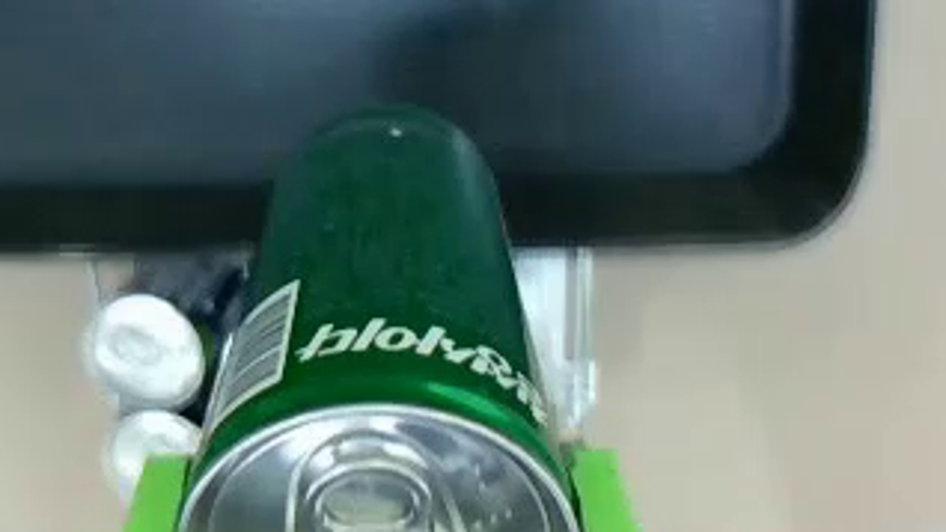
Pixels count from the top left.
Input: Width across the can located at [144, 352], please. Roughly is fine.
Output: Approx. 53 millimetres
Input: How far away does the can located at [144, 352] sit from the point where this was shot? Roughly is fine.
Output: Approx. 431 millimetres
